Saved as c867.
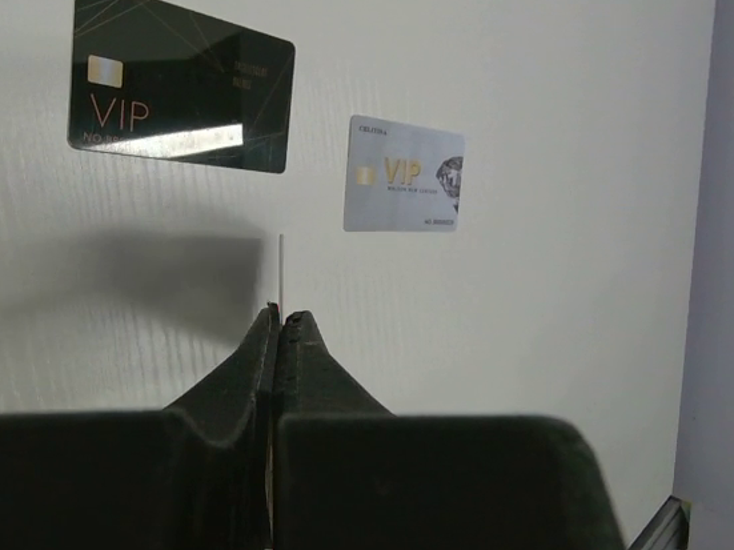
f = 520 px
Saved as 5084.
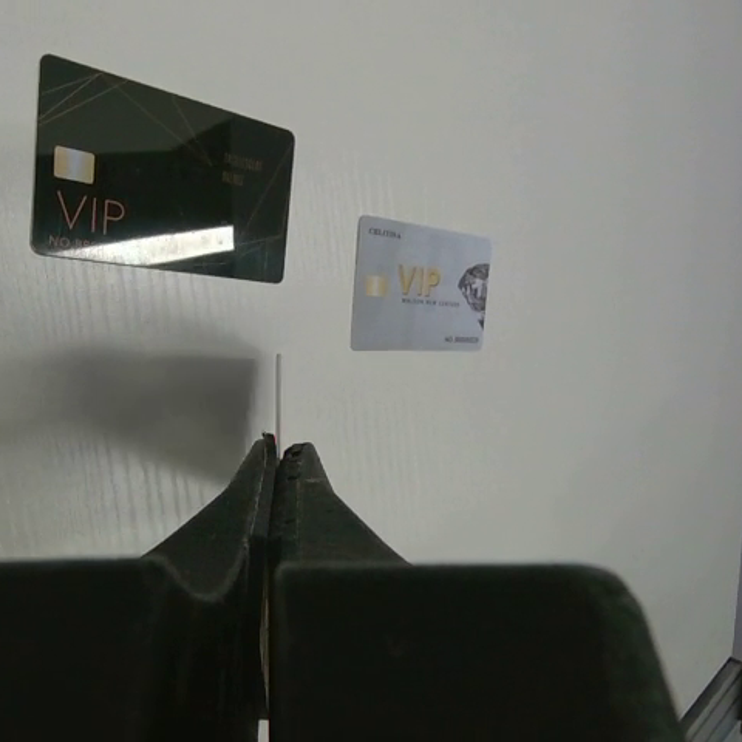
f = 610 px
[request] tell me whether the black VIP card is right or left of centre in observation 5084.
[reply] left
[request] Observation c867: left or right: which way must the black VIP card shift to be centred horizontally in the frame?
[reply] right
